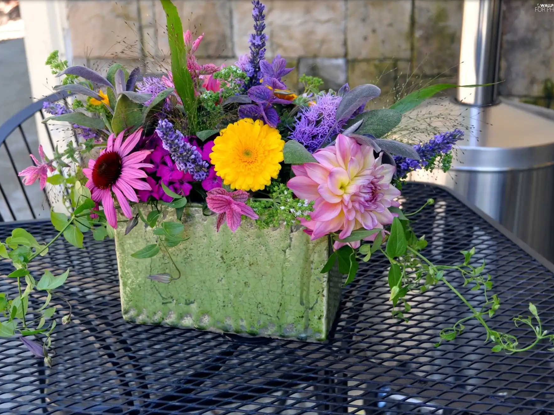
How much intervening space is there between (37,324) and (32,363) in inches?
3.2

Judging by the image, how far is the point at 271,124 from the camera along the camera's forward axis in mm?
640

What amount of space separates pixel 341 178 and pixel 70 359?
436 mm

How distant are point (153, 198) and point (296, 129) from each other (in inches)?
8.0

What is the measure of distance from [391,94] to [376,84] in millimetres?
1509

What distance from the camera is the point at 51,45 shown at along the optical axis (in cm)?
253

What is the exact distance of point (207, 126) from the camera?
0.67m

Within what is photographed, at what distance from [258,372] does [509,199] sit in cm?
110

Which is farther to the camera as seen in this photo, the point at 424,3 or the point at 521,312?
the point at 424,3

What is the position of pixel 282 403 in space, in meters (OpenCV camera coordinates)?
(0.01, 0.31, 0.84)

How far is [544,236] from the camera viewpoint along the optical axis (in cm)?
165

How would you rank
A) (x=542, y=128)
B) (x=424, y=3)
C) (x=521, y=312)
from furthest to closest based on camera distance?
(x=424, y=3) > (x=542, y=128) > (x=521, y=312)

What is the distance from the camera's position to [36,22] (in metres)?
2.50

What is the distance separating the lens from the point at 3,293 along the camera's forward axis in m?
0.80

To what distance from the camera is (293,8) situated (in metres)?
2.24

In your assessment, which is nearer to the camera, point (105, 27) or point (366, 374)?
point (366, 374)

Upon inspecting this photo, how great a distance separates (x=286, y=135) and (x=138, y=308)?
1.09 feet

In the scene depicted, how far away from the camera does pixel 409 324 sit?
0.79m

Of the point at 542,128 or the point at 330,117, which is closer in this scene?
the point at 330,117

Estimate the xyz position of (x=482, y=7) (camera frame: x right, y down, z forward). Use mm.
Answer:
(590, -575, 1522)

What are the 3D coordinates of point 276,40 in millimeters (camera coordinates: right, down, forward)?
(-3, -731, 2311)

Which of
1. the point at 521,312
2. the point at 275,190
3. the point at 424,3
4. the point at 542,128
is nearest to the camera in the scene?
the point at 275,190

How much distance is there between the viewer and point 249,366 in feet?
2.23
